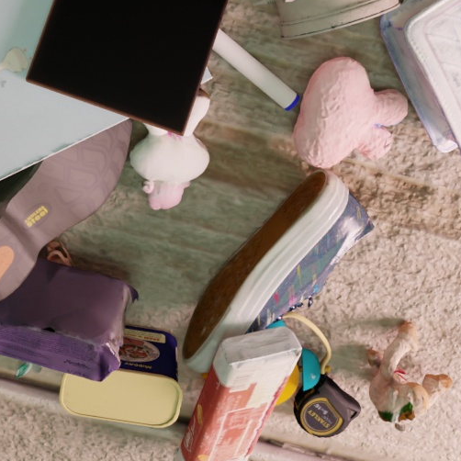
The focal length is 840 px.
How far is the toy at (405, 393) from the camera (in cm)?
84.9
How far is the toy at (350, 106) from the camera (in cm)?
78.5
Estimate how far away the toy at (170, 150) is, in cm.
79.9
